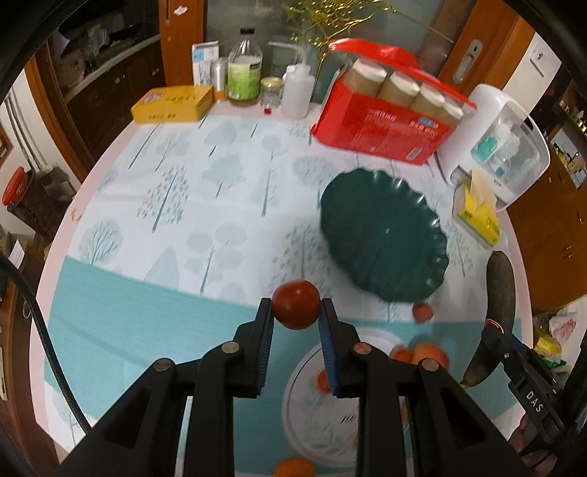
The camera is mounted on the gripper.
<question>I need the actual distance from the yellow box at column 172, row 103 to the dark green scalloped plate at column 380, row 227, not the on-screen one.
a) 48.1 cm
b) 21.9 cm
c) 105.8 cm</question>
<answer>a) 48.1 cm</answer>
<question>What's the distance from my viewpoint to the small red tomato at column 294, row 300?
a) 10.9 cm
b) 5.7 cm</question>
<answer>a) 10.9 cm</answer>
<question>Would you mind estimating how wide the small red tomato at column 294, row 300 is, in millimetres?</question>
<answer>25 mm</answer>
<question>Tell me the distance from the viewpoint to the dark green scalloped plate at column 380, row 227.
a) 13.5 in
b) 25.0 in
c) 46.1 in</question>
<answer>a) 13.5 in</answer>
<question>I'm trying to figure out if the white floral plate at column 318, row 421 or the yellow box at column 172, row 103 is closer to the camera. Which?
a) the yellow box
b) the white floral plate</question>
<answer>b) the white floral plate</answer>
